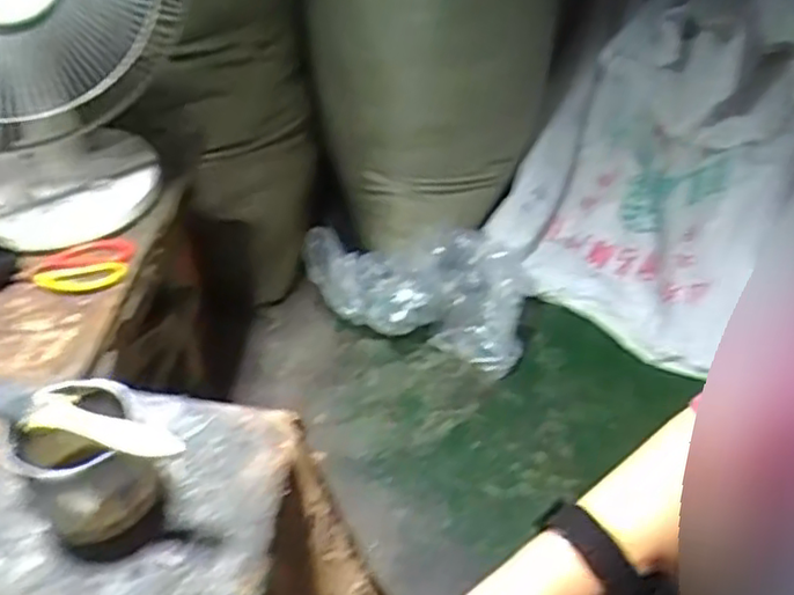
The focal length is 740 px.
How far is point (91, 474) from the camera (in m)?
0.503
